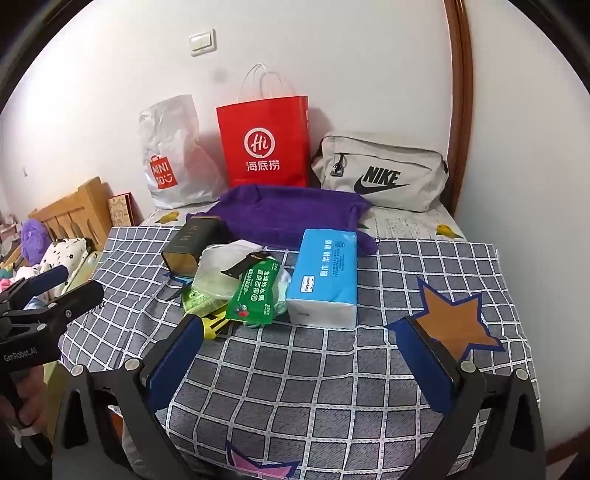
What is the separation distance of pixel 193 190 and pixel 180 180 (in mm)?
50

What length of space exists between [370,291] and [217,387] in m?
0.262

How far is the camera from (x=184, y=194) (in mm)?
576

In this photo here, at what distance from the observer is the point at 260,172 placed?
0.598 metres

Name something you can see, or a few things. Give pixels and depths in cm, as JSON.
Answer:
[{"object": "blue tissue pack", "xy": [324, 274], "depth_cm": 29.4}, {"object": "dark tin", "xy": [190, 243], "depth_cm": 36.5}, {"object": "red paper bag", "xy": [264, 144], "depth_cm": 54.5}, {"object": "green snack packet", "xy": [254, 295], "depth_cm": 28.3}, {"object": "checked cloth", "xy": [313, 398], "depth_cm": 20.8}, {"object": "white Miniso bag", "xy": [173, 155], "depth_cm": 49.3}]

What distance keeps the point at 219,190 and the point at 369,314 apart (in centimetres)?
54.4

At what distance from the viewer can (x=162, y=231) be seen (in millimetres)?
489

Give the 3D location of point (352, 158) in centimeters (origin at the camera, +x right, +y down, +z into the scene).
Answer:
(13.3, -23.3, 52.9)

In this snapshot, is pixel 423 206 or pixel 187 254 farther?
pixel 423 206

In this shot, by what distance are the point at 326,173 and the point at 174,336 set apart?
1.841 feet

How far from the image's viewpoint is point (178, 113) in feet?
1.460

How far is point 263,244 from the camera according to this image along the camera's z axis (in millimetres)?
446

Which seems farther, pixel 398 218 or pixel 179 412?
pixel 398 218

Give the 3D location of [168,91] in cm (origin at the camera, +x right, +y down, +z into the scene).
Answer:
(-45.3, -54.9, 54.0)

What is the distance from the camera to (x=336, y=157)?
0.549 meters

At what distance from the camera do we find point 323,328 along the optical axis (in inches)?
11.68

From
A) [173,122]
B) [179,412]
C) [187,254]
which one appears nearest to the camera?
[179,412]

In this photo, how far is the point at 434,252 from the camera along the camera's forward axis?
38.6cm
